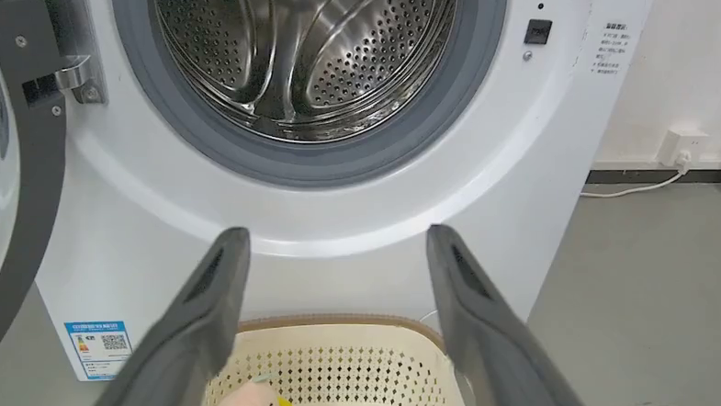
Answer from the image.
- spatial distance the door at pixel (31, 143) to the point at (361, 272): 0.342 m
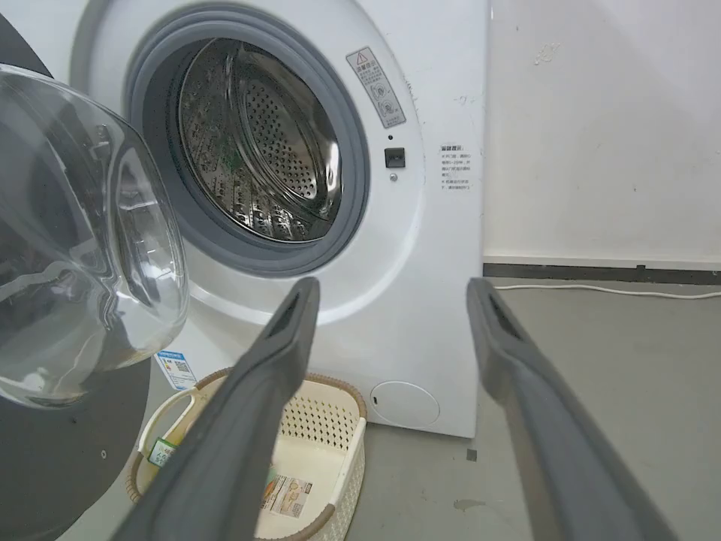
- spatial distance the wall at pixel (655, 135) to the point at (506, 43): 0.373 m
